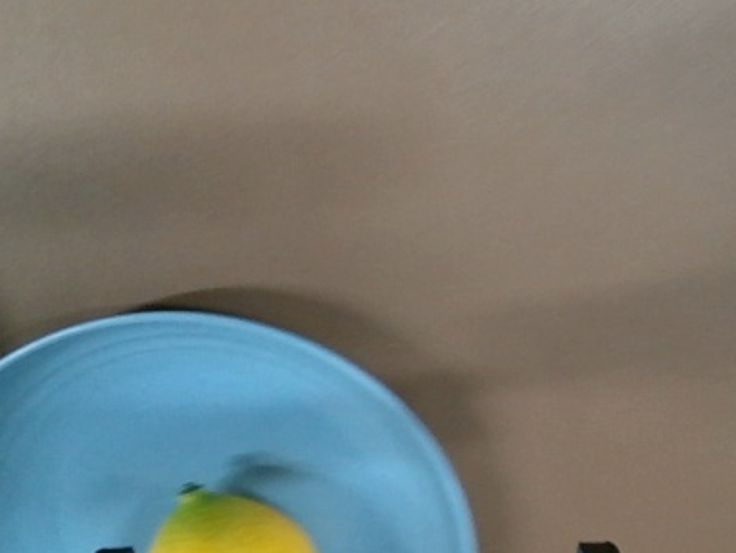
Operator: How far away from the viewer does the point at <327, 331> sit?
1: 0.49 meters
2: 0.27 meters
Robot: 2: 0.27 meters
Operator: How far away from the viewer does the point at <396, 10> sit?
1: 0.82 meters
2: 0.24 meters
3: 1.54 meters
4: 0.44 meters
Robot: 2: 0.24 meters
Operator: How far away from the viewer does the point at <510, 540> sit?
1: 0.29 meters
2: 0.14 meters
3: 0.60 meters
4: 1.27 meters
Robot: 1: 0.29 meters
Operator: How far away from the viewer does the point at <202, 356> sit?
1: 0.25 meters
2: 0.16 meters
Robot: 1: 0.25 meters
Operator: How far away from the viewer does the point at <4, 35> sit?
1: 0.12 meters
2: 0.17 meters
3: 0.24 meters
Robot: 3: 0.24 meters
